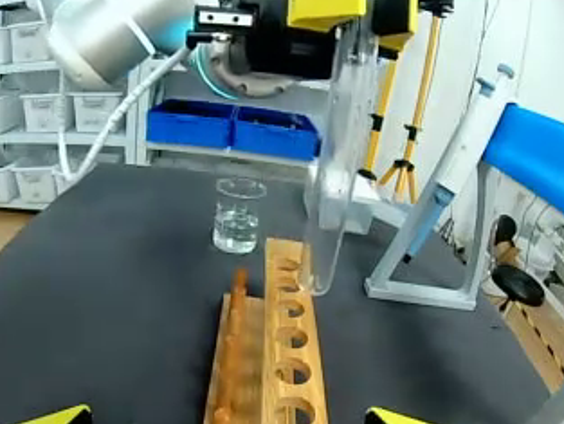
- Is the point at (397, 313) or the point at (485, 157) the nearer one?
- The point at (485, 157).
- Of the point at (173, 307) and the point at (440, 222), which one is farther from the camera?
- The point at (440, 222).
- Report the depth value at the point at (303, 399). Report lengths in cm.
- ~18.6 centimetres.
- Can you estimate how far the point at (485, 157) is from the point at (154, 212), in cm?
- ~46.3 centimetres.
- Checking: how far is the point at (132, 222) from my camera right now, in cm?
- ~52.4 centimetres.
